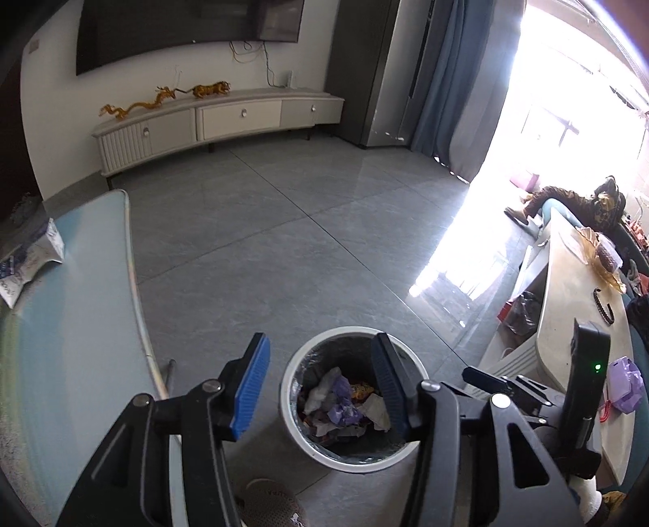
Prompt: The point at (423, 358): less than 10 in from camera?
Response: No

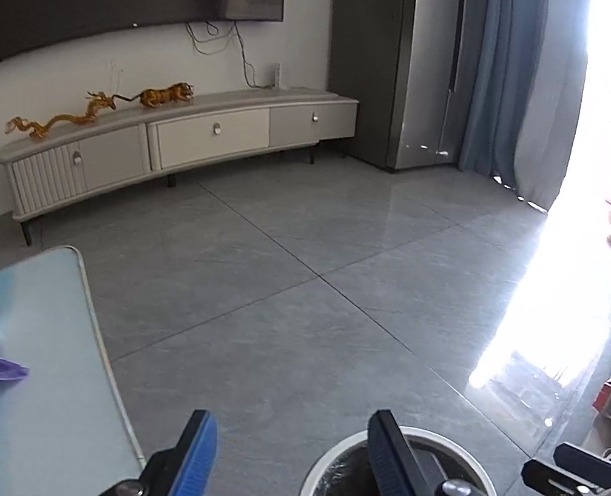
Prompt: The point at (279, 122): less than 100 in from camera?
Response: Yes

